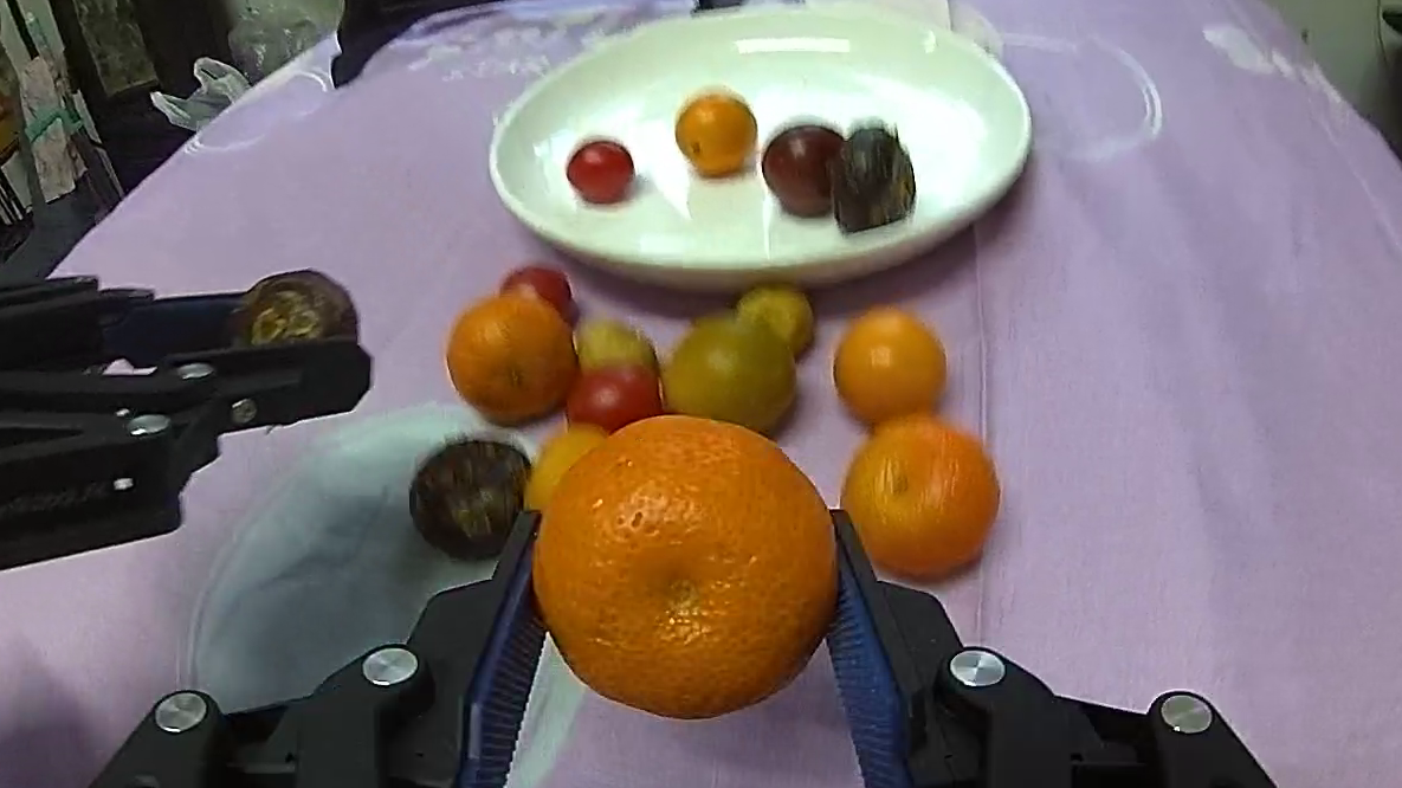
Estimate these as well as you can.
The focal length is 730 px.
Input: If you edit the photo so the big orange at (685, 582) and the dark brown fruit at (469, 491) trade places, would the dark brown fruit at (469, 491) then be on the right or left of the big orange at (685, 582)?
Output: right
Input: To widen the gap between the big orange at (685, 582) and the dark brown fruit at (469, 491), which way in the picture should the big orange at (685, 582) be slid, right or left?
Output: right
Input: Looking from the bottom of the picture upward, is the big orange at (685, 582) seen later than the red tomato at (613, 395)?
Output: no
